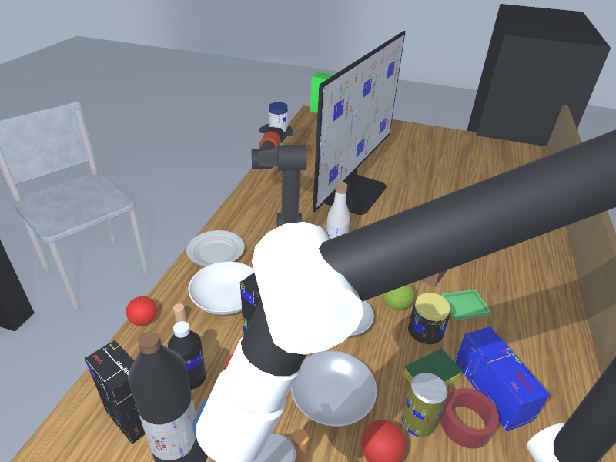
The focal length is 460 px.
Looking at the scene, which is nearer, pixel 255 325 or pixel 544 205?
pixel 544 205

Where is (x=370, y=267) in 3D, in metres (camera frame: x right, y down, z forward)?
(0.046, 0.027, 0.340)

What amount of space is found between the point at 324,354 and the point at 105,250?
205.3cm

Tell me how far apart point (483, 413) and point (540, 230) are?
0.718 m

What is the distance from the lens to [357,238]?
350 millimetres

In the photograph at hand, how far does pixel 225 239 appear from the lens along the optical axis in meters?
1.355

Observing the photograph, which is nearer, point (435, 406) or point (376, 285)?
point (376, 285)

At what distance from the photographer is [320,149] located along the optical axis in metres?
1.214

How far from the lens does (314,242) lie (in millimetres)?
362

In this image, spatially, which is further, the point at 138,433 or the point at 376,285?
the point at 138,433

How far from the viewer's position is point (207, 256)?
130.3 centimetres

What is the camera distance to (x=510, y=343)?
1099 mm

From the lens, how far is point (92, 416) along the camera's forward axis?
0.914 m

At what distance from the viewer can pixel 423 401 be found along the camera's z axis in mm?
834

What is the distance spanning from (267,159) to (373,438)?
2.223ft

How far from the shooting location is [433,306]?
1.051 m

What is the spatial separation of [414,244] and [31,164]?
2.358m

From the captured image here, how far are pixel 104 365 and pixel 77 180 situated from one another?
1.868m

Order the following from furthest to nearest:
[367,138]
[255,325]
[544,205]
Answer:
[367,138]
[255,325]
[544,205]

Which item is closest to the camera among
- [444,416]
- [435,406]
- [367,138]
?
[435,406]

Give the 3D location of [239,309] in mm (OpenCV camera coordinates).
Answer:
(-161, 187, 1100)

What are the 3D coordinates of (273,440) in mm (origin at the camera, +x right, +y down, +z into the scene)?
(-57, 349, 775)

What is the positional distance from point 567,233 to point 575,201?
1.281 meters
